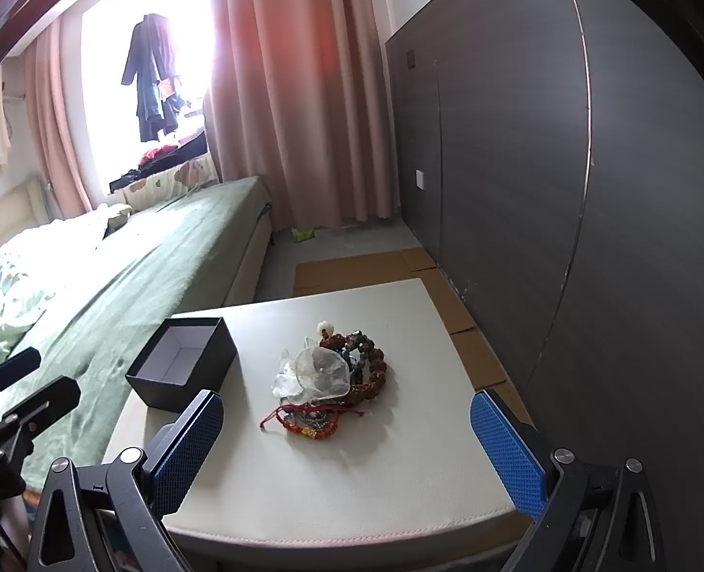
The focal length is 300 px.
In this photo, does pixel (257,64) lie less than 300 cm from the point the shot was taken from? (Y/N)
Y
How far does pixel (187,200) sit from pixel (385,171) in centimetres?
112
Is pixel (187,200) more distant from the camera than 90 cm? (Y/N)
Y
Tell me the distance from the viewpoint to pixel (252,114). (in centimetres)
138
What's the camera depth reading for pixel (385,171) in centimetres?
162
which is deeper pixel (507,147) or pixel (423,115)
pixel (423,115)
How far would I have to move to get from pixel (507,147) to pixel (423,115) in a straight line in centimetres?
63
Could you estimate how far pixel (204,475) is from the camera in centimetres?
22
